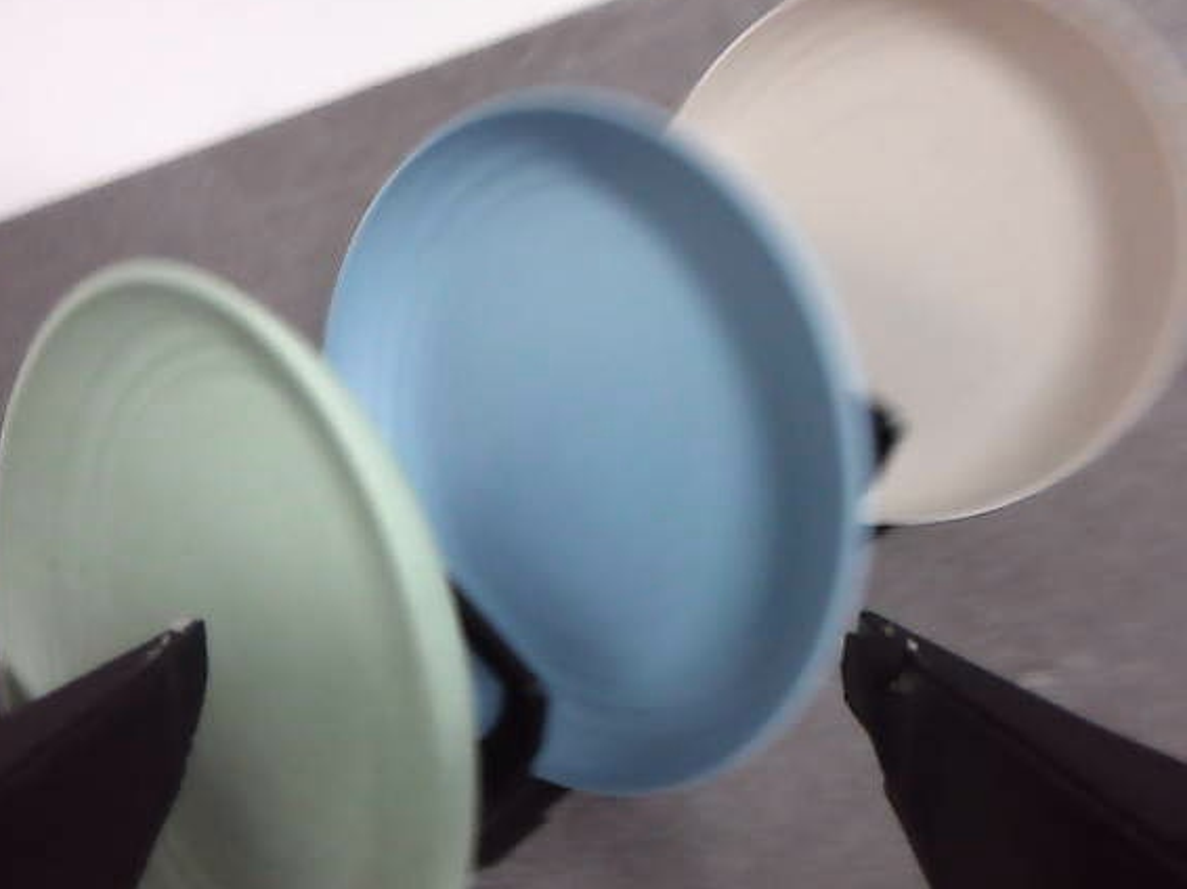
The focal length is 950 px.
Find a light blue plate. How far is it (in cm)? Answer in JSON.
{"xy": [588, 340], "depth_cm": 28.7}
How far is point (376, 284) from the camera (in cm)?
32.6
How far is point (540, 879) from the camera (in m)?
0.304
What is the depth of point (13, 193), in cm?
51.3
